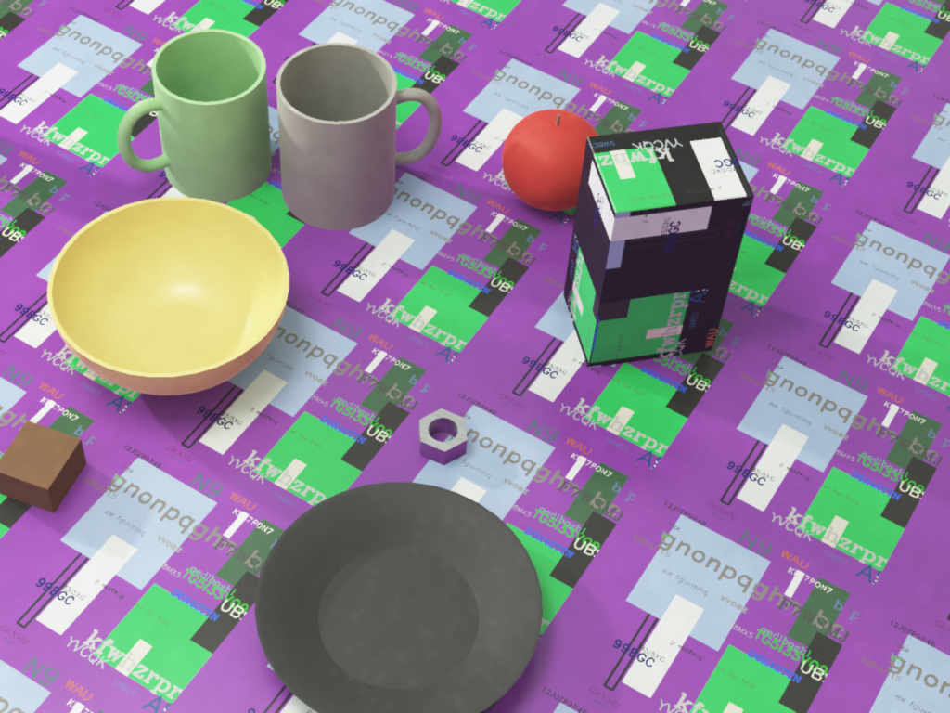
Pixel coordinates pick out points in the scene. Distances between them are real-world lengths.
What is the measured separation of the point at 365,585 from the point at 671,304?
0.295 meters

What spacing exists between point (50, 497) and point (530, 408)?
33.7 cm

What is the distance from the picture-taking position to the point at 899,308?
122.9 centimetres

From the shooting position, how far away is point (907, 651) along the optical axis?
1044 mm

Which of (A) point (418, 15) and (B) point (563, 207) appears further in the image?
(A) point (418, 15)

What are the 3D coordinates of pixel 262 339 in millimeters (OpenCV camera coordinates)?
(-145, -12, 1095)

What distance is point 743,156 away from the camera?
132.5 cm

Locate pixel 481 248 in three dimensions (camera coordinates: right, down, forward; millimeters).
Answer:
(5, -84, 1245)

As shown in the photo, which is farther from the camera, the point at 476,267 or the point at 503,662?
the point at 476,267

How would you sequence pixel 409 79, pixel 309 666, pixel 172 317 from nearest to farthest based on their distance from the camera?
pixel 309 666 → pixel 172 317 → pixel 409 79

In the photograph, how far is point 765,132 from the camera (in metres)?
1.344

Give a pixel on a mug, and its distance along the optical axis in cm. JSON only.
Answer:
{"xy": [345, 153], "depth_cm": 118.5}

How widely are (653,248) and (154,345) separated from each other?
36.7cm

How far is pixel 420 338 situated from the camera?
46.67 inches

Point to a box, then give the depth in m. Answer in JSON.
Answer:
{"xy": [655, 242], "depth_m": 1.080}

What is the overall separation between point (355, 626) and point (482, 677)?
9.0 cm

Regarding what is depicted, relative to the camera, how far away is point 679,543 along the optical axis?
1.086 m

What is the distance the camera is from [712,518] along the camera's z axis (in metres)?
1.100

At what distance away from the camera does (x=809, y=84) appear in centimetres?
138.4
